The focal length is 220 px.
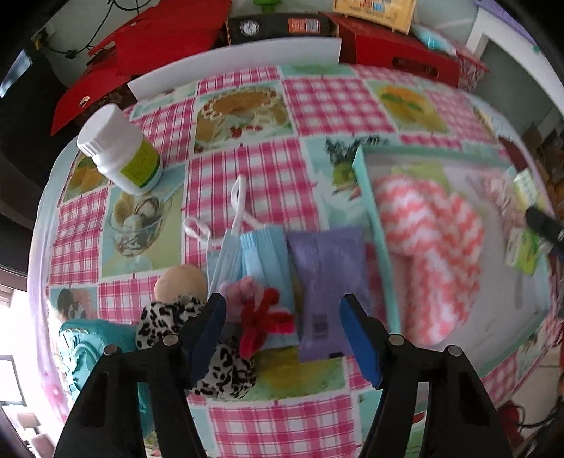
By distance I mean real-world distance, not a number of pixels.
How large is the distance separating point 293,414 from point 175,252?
6.90 inches

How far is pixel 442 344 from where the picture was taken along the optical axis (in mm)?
139

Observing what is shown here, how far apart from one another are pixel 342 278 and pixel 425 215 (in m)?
0.078

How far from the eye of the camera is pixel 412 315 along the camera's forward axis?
142 mm

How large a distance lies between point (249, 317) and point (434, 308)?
0.130m

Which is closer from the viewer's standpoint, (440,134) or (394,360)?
(394,360)

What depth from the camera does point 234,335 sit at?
0.393ft

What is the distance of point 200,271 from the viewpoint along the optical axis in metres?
0.168

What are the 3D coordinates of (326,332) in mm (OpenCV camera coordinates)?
(31, 61, 137)

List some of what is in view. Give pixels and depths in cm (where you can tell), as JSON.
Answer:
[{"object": "purple tissue pack", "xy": [327, 282], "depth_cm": 14.8}, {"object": "socks", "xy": [429, 260], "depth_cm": 11.8}, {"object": "red-and-pink hair tie", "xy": [262, 317]}, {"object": "white bottle", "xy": [119, 151], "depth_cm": 13.8}, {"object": "leopard scrunchie", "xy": [165, 319], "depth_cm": 10.3}, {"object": "orange ball", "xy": [181, 282], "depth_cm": 15.7}]

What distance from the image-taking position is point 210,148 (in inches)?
8.40

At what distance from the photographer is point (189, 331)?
77 mm

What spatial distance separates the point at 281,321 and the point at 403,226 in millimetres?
113

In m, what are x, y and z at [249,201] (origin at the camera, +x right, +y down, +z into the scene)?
(-0.028, -0.037, 0.191)

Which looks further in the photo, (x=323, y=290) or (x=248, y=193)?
(x=248, y=193)

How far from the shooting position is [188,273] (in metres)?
0.161

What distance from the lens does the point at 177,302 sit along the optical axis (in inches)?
4.48

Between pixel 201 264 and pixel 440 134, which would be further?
pixel 440 134
